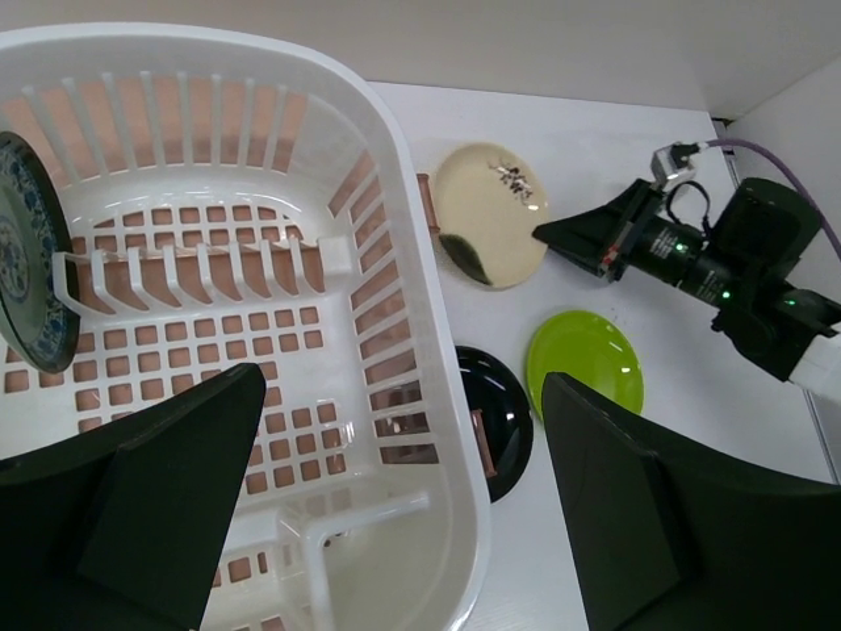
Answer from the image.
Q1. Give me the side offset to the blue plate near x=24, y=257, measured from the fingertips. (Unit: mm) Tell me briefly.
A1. Looks like 243 mm left.

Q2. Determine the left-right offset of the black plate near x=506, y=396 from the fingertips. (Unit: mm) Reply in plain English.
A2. 89 mm right to line up with the black plate near x=506, y=396.

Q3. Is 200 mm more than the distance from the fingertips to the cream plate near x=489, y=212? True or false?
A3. false

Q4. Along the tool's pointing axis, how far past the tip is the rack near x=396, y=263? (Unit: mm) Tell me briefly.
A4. 182 mm more.

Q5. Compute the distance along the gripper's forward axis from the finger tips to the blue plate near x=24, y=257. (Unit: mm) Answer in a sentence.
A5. That'd be 149 mm.

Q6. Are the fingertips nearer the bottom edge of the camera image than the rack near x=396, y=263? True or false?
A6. True.

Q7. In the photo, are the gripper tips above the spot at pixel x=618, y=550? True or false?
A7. True.

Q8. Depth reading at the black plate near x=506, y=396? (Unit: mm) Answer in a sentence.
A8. It's about 508 mm away.

